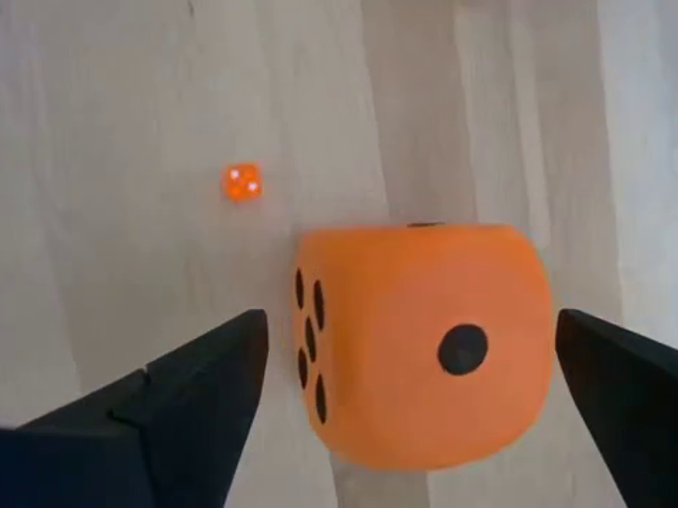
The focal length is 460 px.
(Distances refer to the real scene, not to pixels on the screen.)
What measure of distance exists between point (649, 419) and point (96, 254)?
19.0cm

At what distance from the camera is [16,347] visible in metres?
0.18

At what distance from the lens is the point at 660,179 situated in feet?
0.87

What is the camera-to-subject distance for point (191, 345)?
0.279 feet

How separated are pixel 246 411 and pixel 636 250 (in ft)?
0.86

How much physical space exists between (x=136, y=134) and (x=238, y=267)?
6.7cm

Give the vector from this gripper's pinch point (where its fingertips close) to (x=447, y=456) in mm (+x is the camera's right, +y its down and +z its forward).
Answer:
(16, 49, 40)

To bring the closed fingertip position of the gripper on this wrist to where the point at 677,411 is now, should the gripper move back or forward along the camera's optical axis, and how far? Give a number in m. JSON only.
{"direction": "back", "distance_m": 0.042}

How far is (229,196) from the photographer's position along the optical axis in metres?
0.20

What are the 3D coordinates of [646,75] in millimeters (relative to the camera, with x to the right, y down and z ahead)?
(184, -107, 258)

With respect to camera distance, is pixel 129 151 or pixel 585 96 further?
pixel 585 96

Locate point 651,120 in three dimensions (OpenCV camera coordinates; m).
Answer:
(0.190, -0.081, 0.261)

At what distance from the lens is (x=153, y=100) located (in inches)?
7.51

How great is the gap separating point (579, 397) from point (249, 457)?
0.522 ft

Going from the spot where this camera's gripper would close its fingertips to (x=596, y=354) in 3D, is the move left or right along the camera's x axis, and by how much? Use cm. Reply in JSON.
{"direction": "right", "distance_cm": 3.2}

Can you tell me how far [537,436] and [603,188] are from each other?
0.15m

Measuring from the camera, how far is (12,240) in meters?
0.18

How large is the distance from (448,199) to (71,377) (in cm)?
18.2

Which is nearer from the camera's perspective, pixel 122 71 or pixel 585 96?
pixel 122 71

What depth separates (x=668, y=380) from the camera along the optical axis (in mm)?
68

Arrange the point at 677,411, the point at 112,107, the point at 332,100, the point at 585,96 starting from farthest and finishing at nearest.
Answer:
1. the point at 585,96
2. the point at 332,100
3. the point at 112,107
4. the point at 677,411

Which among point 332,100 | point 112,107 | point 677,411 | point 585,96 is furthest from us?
point 585,96

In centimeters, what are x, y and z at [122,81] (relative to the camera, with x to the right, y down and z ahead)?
(-8.5, -6.9, 18.7)

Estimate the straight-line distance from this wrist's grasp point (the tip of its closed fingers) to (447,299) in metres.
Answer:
0.04

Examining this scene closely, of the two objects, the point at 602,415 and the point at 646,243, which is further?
the point at 646,243

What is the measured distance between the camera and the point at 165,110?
192 millimetres

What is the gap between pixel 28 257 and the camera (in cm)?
18.3
